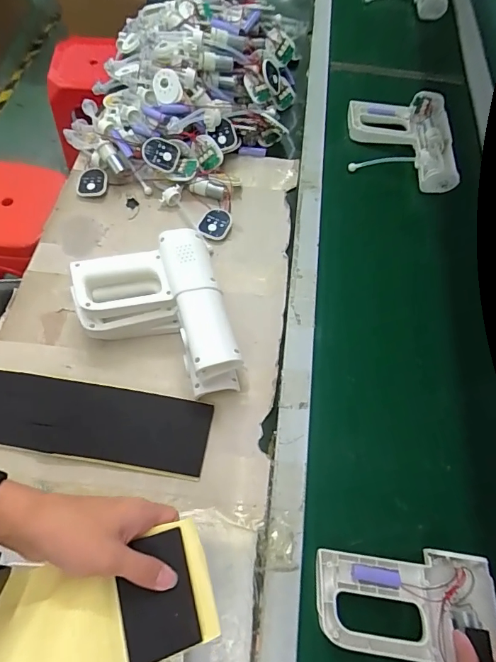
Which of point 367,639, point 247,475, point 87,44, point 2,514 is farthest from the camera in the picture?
point 87,44

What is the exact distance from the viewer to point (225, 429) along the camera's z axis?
53.9 centimetres

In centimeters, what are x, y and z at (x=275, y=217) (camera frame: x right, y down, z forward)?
(4.7, -19.0, 69.5)

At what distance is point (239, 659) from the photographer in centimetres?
42.7

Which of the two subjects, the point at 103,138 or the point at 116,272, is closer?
the point at 116,272

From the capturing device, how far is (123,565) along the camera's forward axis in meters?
0.328

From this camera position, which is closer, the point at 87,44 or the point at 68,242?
the point at 68,242

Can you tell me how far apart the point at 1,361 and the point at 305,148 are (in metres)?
0.620

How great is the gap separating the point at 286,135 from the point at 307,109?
113 millimetres

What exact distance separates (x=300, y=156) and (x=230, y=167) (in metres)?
0.134

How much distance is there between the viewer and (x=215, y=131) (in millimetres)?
727

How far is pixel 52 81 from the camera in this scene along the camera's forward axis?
141.4cm

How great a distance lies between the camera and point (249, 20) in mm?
749

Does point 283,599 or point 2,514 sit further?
point 283,599

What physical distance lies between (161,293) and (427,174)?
0.511m

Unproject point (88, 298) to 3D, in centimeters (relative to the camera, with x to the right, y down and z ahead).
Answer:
(-20.9, -4.3, 54.2)

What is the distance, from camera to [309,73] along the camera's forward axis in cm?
88.4

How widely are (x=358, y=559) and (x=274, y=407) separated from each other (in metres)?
0.197

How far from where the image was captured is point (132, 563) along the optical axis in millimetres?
332

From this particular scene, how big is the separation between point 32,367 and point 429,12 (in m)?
1.171

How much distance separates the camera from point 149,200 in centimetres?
71.3

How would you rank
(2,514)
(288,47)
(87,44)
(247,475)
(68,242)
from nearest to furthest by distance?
(2,514) → (247,475) → (68,242) → (288,47) → (87,44)

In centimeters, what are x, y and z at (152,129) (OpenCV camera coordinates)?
(-16.6, -35.1, 72.4)
